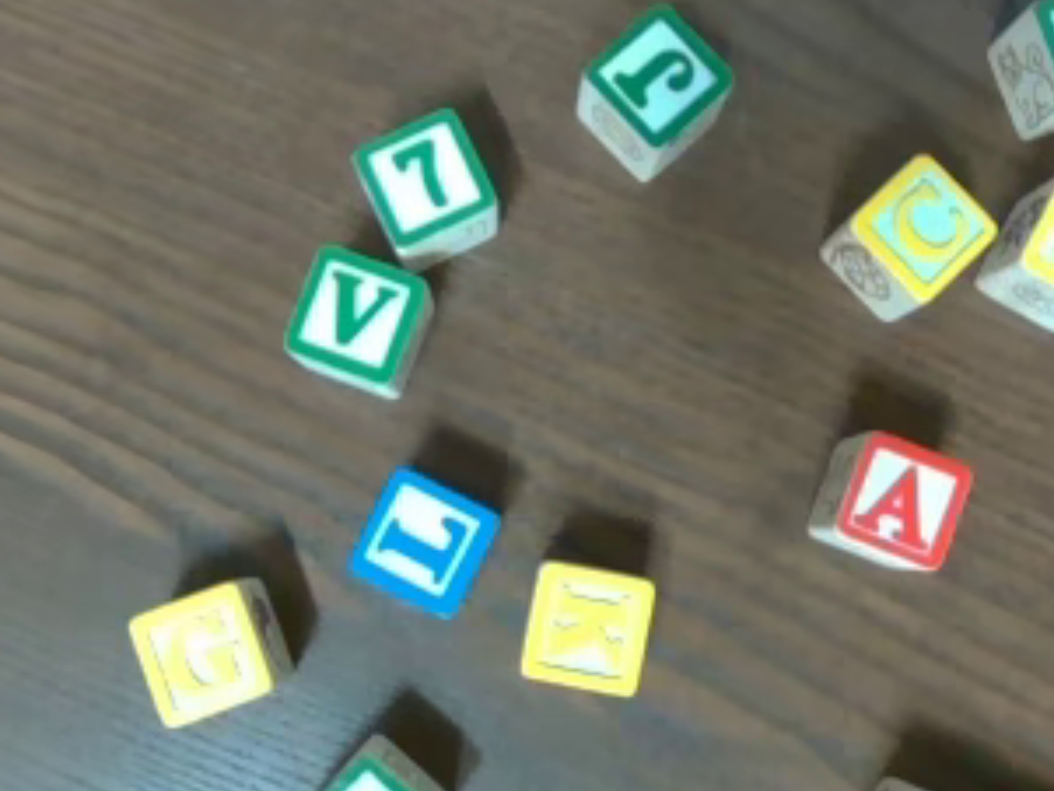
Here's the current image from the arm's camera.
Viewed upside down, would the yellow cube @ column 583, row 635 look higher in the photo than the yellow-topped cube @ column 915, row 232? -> yes
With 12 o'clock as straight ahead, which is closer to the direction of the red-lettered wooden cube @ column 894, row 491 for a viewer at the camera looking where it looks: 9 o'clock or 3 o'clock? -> 3 o'clock
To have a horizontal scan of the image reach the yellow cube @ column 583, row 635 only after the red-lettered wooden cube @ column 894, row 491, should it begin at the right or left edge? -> right
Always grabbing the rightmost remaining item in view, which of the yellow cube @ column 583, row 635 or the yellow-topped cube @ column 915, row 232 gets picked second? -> the yellow cube
